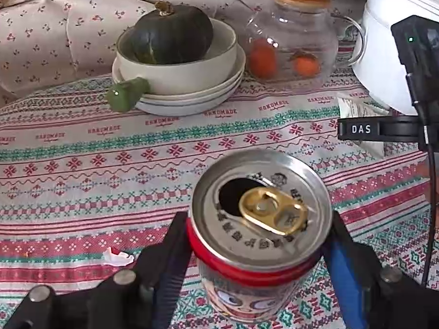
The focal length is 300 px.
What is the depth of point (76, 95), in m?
0.35
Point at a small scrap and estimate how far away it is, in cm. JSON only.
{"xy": [117, 256], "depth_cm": 21.4}
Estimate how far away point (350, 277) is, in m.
0.08
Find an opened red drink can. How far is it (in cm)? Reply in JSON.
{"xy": [262, 232], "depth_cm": 9.3}
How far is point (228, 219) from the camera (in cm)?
9.4
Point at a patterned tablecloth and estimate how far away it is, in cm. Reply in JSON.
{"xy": [74, 179], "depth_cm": 26.1}
